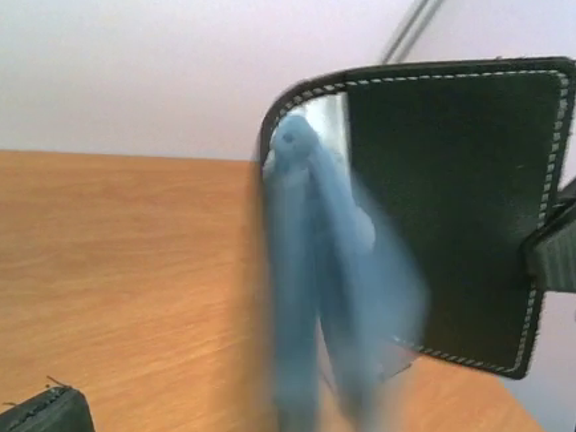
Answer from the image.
- Depth to pixel (x=473, y=125), please. A rough figure will do.
- approx. 14 cm
- In this image, which is closer: pixel (x=113, y=132) or pixel (x=564, y=193)?
- pixel (x=564, y=193)
- Tell me the distance between the camera and pixel (x=319, y=44). A rough figure will do.
- approx. 78 cm
- Is pixel (x=547, y=45) nearer than 29 cm to the camera or not? Yes or no?
- no
- Give me the range from the camera to pixel (x=183, y=88). A rough figure will do.
- approx. 69 cm
- Let me know the depth of pixel (x=511, y=176). A rough figure will do.
- approx. 14 cm
- Pixel (x=319, y=44) from pixel (x=547, y=45), distance? A rough figure will do.
- approx. 33 cm
- Judging from the image, how far is pixel (x=564, y=193) from pixel (x=113, y=132)? A rough figure will do.
- approx. 61 cm
